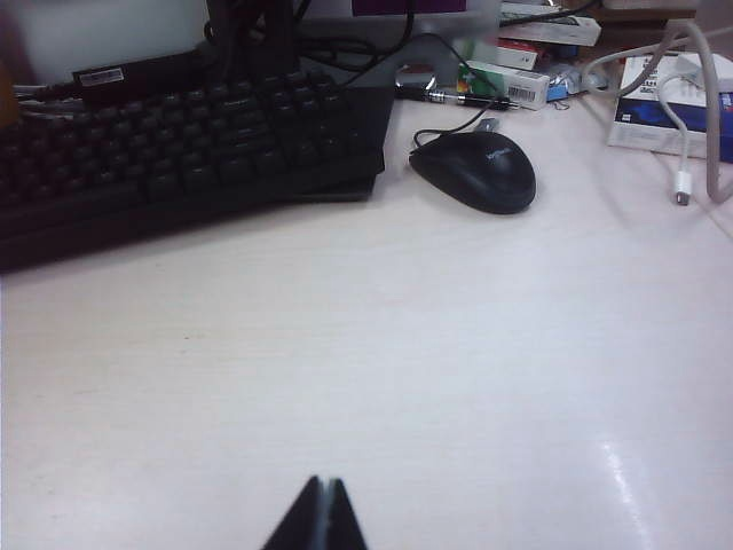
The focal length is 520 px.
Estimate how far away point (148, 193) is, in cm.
34.0
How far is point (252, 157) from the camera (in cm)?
36.0
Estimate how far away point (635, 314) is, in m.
0.286
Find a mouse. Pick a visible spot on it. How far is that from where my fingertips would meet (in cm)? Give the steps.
Where the fingertips would meet: pixel (325, 484), depth ≈ 9.5 cm
Mouse: pixel (474, 171), depth ≈ 36.1 cm
Ahead = object depth − fingertip depth = 36.1 − 9.5 = 26.6 cm
Right of the fingertips ≈ 7.8 cm
Down from the fingertips ≈ -11.1 cm
Straight-line distance = √(ahead² + right² + down²) = √(26.6² + 7.8² + (-11.1)²) = 29.9 cm
